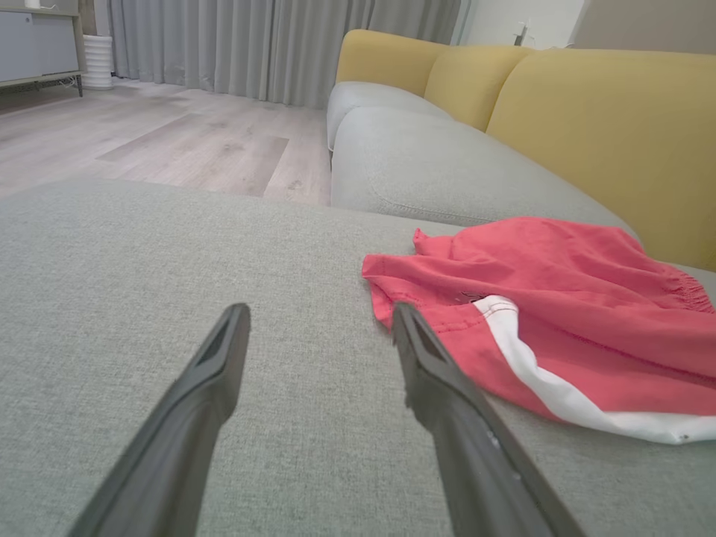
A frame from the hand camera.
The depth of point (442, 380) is 3.0 inches.
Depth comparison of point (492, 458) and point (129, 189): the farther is point (129, 189).
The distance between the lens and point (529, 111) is 51.7 inches.
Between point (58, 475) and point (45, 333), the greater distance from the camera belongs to point (45, 333).
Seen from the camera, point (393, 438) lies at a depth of 7.3 inches.
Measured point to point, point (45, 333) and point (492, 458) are 9.5 inches apart.
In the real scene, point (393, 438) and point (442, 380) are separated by 4.9 inches, point to point.
